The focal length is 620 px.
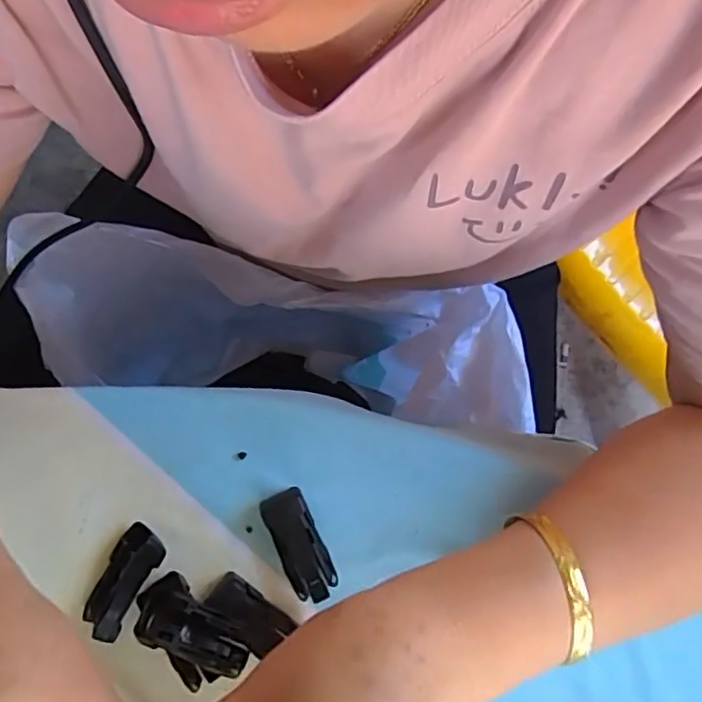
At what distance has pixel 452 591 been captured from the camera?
224 millimetres

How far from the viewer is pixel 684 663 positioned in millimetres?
288

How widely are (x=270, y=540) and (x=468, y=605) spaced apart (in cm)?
10.1

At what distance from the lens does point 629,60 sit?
0.626 feet

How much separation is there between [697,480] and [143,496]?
0.238 metres

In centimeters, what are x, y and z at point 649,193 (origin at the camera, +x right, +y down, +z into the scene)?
(10.8, -5.8, 23.1)

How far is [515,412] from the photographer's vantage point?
17.34 inches

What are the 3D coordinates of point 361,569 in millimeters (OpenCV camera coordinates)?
(4, 98, 284)

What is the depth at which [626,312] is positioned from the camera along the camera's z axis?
770mm

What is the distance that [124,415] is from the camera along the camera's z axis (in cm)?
29.9

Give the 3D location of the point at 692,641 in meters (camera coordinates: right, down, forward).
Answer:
(0.152, 0.129, 0.290)

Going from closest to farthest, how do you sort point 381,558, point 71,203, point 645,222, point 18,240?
point 645,222 → point 381,558 → point 18,240 → point 71,203

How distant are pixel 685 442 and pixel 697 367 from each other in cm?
3.2

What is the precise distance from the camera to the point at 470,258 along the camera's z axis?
0.308 metres

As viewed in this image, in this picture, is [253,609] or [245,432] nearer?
[253,609]

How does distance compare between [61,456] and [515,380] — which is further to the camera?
[515,380]

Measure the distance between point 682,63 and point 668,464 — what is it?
6.08 inches

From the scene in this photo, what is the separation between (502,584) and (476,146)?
159mm

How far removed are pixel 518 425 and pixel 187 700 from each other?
0.273m

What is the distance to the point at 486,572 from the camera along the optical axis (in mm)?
233

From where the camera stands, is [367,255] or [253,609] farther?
[367,255]

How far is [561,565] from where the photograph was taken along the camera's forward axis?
0.775ft

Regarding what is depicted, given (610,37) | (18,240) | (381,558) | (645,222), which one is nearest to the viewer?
(610,37)
